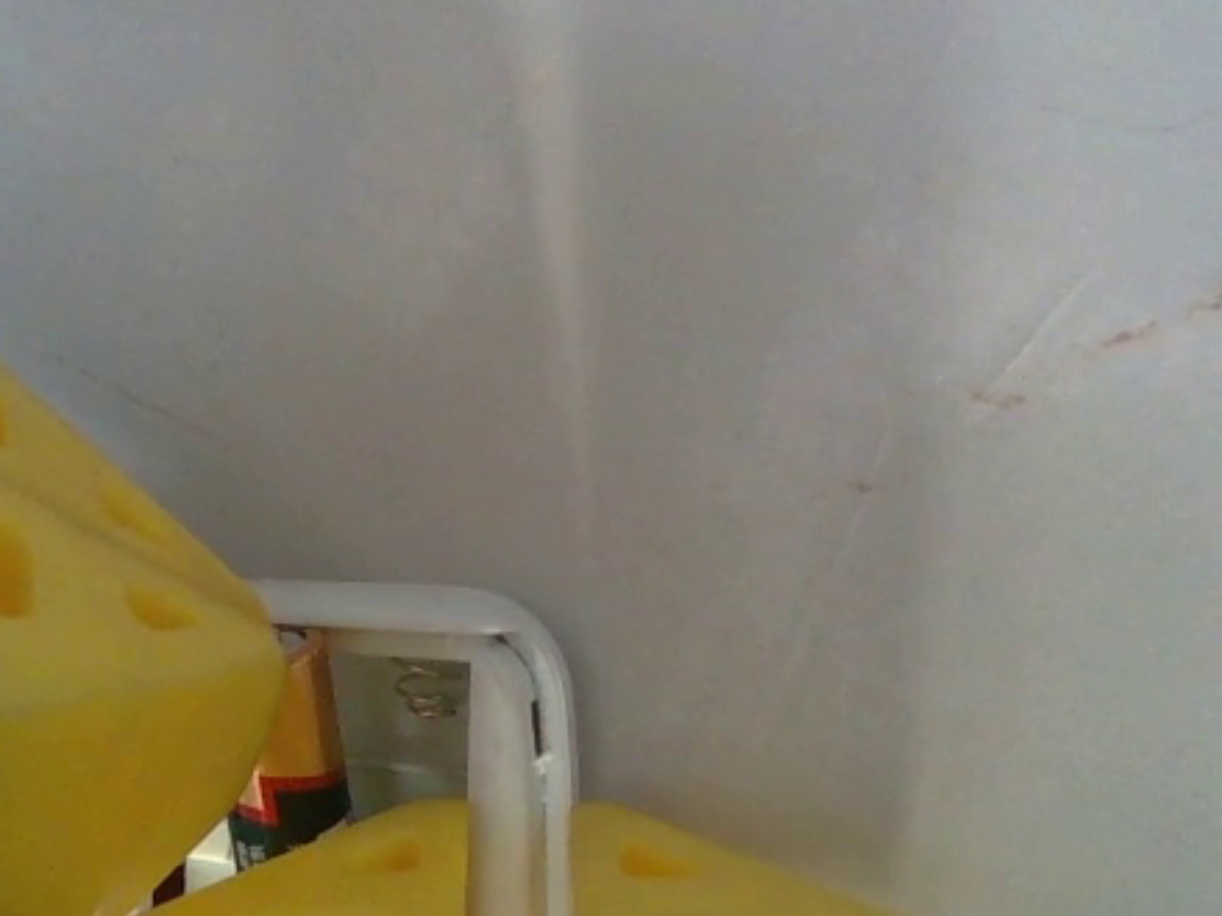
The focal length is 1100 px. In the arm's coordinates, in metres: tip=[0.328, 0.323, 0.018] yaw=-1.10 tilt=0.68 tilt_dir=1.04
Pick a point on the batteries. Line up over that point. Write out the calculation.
Batteries: pixel (293, 767)
Where the gripper would land: (525, 856)
Gap right in the picture ≈ -0.015 m
Gap up in the picture ≈ 0.008 m
Picture right, in the arm's axes = (cos(yaw), sin(yaw)) = (cos(-1.10), sin(-1.10)) = (0.454, -0.891)
Picture up, in the arm's axes = (-sin(yaw), cos(yaw)) = (0.891, 0.454)
Move = gap right × picture right + gap up × picture up = -0.015 × (0.454, -0.891) + 0.008 × (0.891, 0.454) = (0.000, 0.017) m
New position = tip + move = (0.328, 0.323) + (0.000, 0.017) = (0.328, 0.340) m
Length of the move = √(0.000² + 0.017²) = 0.017 m
Lined up before moving (within 0.02 m)? 0.017 < 0.02, so yes
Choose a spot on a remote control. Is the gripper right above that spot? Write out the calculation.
Remote control: pixel (510, 661)
Where the gripper would land: (525, 856)
Gap right in the picture ≈ 0.001 m
Gap up in the picture ≈ 0.017 m
Picture right, in the arm's axes = (cos(yaw), sin(yaw)) = (cos(-1.10), sin(-1.10)) = (0.454, -0.891)
Picture up, in the arm's axes = (-sin(yaw), cos(yaw)) = (0.891, 0.454)
Move = gap right × picture right + gap up × picture up = 0.001 × (0.454, -0.891) + 0.017 × (0.891, 0.454) = (0.016, 0.007) m
New position = tip + move = (0.328, 0.323) + (0.016, 0.007) = (0.344, 0.330) m
Length of the move = √(0.016² + 0.007²) = 0.017 m
Lined up (within 0.02 m)? 0.017 < 0.02, so yes
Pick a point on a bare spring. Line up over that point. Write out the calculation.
Bare spring: pixel (432, 694)
Where the gripper would land: (525, 856)
Gap right in the picture ≈ -0.007 m
Gap up in the picture ≈ 0.013 m
Picture right, in the arm's axes = (cos(yaw), sin(yaw)) = (cos(-1.10), sin(-1.10)) = (0.454, -0.891)
Picture up, in the arm's axes = (-sin(yaw), cos(yaw)) = (0.891, 0.454)
Move = gap right × picture right + gap up × picture up = -0.007 × (0.454, -0.891) + 0.013 × (0.891, 0.454) = (0.008, 0.012) m
New position = tip + move = (0.328, 0.323) + (0.008, 0.012) = (0.336, 0.335) m
Length of the move = √(0.008² + 0.012²) = 0.014 m
Lined up before moving (within 0.02 m)? 0.014 < 0.02, so yes
